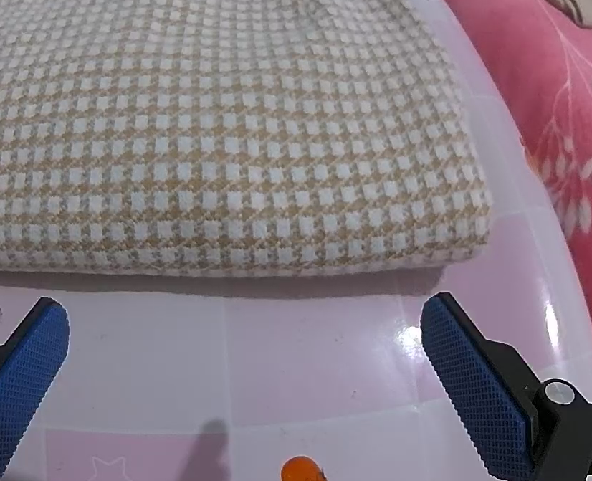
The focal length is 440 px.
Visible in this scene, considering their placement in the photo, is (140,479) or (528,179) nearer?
(140,479)

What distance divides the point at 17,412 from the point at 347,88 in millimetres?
223

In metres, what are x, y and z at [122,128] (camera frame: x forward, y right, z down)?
(0.202, -0.086, -0.055)

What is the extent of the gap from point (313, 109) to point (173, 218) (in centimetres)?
9.4

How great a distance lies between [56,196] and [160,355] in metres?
0.097

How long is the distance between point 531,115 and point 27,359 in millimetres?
368

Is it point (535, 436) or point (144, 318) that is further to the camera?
point (144, 318)

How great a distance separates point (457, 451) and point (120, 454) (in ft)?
0.560

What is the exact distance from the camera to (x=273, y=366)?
0.220 m

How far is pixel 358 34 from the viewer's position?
0.261 metres

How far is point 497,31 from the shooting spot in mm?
353

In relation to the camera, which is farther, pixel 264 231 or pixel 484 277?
pixel 484 277

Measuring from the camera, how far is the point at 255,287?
238 millimetres

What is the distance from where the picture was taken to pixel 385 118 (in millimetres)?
236

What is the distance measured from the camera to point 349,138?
227mm

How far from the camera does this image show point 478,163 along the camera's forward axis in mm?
224

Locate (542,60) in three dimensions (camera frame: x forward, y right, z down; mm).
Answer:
(326, 227, -150)

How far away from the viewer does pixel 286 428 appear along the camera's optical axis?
0.206 metres

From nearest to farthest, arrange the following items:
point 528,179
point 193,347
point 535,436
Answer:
point 535,436 < point 193,347 < point 528,179

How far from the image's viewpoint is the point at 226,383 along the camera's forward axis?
21.3 centimetres

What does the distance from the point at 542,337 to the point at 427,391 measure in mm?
83

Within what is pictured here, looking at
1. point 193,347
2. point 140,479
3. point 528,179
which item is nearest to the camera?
point 140,479

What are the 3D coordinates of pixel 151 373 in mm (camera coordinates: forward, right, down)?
(210, -71, 69)
